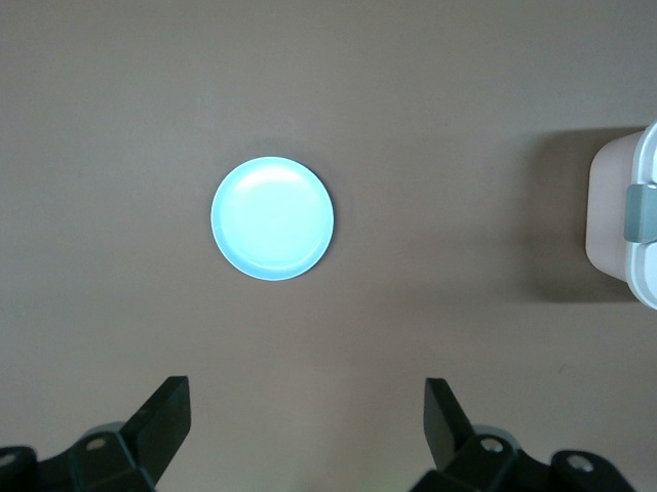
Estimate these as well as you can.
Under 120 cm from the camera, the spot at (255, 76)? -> yes
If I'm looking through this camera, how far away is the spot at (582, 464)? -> 9.4 cm
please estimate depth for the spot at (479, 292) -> 61.4 cm
